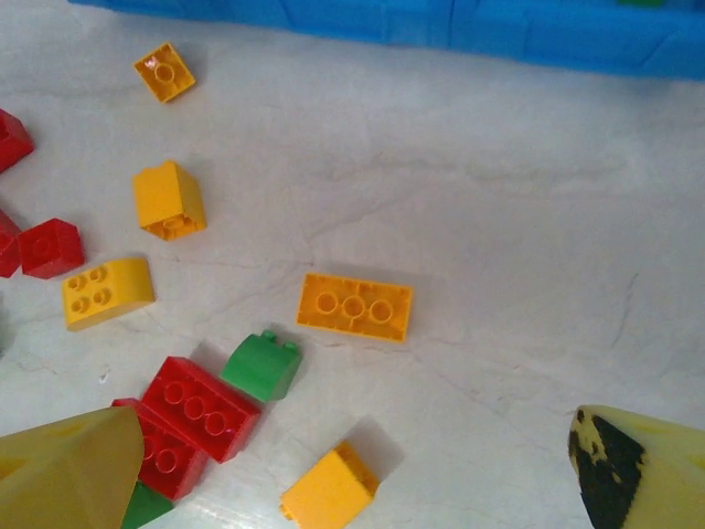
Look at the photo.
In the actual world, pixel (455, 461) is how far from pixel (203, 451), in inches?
Close to 5.5 in.
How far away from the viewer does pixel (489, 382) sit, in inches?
About 9.7 in.
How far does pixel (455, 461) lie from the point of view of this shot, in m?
That's 0.240 m.
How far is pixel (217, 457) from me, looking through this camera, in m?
I'd estimate 0.239 m.
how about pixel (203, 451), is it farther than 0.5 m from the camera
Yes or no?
no
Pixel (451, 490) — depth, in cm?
Somewhere near 23.7 cm.
